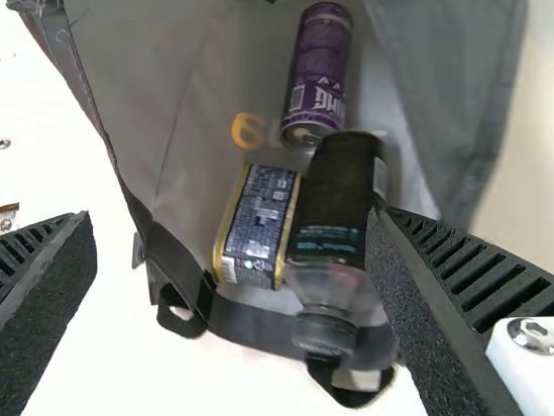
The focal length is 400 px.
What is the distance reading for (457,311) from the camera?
75 mm

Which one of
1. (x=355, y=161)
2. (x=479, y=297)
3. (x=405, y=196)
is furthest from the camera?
(x=405, y=196)

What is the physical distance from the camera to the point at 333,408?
0.285 m

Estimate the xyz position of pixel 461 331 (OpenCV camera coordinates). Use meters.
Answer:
(0.032, 0.021, 0.070)

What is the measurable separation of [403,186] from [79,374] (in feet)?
1.017

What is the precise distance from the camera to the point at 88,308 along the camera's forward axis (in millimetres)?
333

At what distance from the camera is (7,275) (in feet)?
0.274

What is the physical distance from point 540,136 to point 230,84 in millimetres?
284

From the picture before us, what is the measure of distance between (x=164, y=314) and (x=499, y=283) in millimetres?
253

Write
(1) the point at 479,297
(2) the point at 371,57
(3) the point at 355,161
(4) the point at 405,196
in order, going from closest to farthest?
(1) the point at 479,297
(3) the point at 355,161
(4) the point at 405,196
(2) the point at 371,57

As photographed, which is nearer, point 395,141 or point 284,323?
point 284,323

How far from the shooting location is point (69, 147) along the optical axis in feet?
1.348

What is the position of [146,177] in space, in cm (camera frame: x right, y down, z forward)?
(-8.1, -1.9, 24.2)

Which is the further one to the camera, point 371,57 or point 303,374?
point 371,57

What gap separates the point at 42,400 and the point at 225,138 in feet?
0.845

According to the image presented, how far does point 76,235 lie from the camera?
3.97 inches

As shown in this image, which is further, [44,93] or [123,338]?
[44,93]

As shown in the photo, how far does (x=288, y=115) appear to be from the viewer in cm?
34.2

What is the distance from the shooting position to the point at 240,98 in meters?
0.379

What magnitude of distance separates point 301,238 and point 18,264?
7.99 inches

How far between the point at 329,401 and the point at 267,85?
28.5 cm

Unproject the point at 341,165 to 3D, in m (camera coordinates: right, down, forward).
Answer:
(0.047, -0.032, 0.295)

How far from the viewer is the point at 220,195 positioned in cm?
31.2
